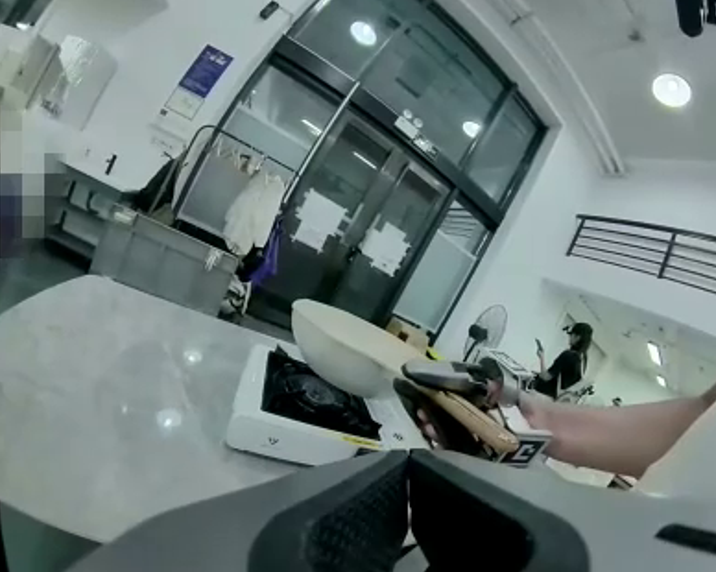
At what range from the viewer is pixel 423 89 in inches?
118.09

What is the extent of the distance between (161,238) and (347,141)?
6.584 ft

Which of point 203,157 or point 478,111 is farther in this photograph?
point 478,111

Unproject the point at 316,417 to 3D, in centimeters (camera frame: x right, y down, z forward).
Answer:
(-7.3, 21.3, 42.7)

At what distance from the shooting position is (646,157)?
2733 mm

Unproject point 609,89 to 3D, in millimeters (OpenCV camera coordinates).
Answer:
(3016, -2654, 2319)

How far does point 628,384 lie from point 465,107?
241.42 inches

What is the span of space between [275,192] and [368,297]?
1.58 metres

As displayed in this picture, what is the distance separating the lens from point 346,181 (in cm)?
297.5

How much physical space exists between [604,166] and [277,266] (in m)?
5.20

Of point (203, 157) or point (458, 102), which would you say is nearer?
point (203, 157)

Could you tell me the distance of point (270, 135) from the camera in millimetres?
2689

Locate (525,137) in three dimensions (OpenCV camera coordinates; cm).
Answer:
(240.3, -232.0, 352.4)

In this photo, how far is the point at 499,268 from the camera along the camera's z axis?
3465 millimetres

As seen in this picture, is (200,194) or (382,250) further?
(382,250)

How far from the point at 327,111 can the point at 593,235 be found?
4.05 metres

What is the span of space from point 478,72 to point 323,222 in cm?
293.5

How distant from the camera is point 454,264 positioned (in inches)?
145.51

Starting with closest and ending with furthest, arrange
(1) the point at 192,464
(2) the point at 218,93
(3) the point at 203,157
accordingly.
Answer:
(1) the point at 192,464 < (2) the point at 218,93 < (3) the point at 203,157

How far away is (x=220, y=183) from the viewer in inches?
103.02

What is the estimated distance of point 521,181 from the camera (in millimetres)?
3550

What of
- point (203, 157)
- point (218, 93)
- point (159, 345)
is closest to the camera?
point (159, 345)

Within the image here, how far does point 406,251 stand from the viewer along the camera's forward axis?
3.37 metres
